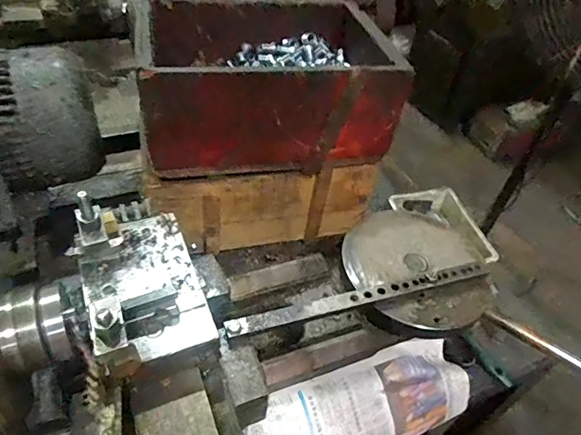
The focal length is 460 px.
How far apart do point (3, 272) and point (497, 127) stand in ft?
7.444

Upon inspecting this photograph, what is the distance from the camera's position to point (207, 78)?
1.754 ft

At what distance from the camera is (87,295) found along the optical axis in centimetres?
45.3

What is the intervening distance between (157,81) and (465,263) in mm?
442

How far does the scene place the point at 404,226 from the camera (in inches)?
25.36

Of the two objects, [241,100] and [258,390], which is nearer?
[258,390]

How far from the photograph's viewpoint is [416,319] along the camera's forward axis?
0.538 meters

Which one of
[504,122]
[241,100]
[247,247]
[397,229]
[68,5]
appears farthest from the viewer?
[504,122]

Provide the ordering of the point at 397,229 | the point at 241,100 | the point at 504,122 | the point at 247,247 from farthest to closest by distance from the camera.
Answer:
the point at 504,122 > the point at 247,247 > the point at 397,229 > the point at 241,100

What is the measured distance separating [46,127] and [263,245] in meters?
0.376

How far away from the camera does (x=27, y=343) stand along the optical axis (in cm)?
36.1

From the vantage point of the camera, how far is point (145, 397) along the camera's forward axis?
1.394 feet

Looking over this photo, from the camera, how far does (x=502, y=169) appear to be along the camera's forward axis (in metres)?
2.365

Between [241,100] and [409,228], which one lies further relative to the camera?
[409,228]

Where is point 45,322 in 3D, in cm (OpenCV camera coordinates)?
(-20.3, 8.7, 36.9)

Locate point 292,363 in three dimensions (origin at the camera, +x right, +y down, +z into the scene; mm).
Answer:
(2, 161, 503)

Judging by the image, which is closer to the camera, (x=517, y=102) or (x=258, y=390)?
(x=258, y=390)

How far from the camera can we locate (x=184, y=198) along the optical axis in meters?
0.651

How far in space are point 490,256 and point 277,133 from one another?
0.412 metres

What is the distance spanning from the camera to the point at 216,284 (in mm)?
538

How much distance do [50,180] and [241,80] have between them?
309mm

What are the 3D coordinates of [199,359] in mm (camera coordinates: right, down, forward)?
(-93, 144, 460)

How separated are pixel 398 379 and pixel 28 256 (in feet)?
1.747
